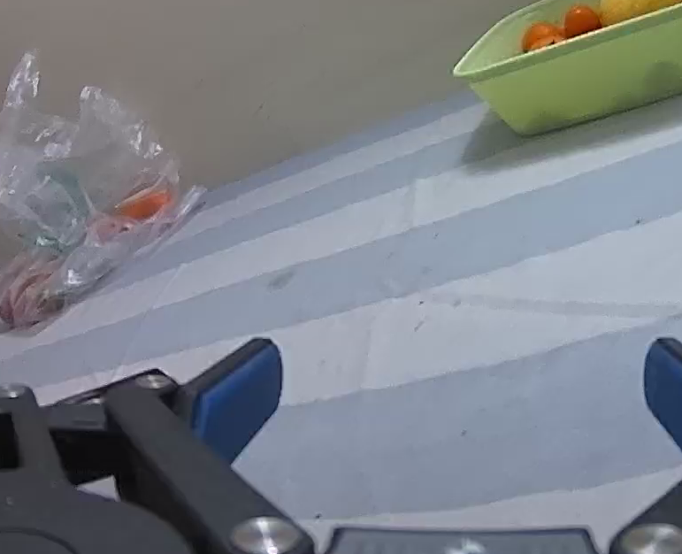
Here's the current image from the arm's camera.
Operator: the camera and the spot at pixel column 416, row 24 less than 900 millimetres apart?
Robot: yes
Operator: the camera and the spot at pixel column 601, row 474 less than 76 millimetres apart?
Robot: no
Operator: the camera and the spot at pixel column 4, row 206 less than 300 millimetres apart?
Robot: no
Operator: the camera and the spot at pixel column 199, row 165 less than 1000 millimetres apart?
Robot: yes
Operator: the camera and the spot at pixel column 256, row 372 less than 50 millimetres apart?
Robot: no
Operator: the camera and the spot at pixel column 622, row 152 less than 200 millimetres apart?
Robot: no
